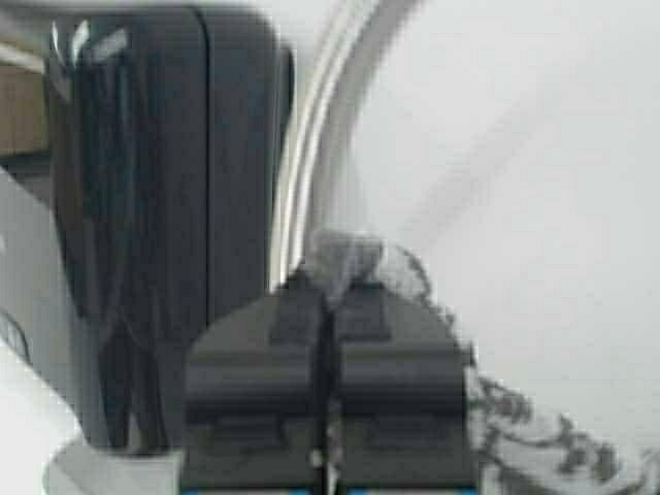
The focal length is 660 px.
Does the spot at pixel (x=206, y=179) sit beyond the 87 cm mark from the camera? no
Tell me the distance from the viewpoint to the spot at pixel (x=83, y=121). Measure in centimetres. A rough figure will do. about 36 cm
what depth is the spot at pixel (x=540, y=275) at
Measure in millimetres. about 334 mm
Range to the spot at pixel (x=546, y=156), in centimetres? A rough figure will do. about 32 cm
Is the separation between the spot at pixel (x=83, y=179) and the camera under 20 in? yes
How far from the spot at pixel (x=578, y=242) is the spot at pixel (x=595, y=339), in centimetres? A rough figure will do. about 5 cm
